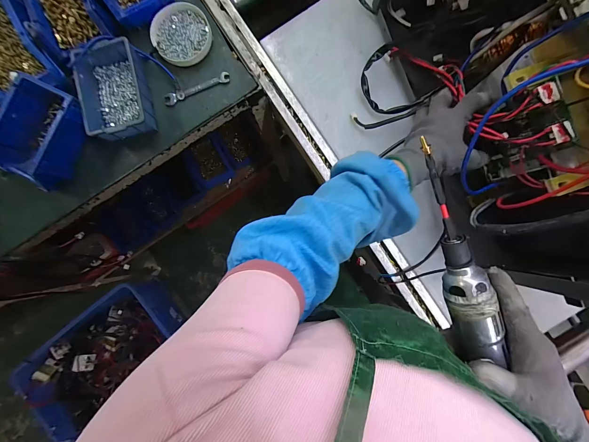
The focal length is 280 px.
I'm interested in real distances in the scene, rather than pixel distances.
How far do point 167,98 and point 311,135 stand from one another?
268mm

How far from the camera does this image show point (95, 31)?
47.8cm

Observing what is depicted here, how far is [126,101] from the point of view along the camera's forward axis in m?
0.499

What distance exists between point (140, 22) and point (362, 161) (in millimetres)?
484

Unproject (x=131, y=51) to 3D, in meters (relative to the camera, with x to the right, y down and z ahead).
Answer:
(-0.275, -0.284, 0.464)

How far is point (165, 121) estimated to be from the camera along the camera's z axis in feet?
1.639

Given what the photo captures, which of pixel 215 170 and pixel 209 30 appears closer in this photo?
pixel 209 30

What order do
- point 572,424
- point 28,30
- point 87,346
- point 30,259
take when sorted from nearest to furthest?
point 572,424, point 28,30, point 30,259, point 87,346

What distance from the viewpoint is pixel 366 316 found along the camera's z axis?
235 millimetres

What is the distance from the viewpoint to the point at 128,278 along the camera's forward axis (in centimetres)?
112.1

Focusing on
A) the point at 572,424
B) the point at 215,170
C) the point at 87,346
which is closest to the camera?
the point at 572,424

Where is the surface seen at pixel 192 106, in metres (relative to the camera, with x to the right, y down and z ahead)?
(-0.184, -0.207, 0.498)

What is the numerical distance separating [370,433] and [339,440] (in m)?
0.022

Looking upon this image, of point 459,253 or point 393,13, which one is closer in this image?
point 459,253

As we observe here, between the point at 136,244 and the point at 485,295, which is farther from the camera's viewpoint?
the point at 136,244

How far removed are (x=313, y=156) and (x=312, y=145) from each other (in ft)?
0.070

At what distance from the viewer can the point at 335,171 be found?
1.156 ft

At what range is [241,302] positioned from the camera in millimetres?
227

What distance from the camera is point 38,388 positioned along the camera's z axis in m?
1.115

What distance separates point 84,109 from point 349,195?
46.4 centimetres

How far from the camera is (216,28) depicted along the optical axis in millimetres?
500

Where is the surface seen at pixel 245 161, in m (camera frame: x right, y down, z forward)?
(-0.154, -0.190, 0.874)

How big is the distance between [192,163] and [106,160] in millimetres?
368
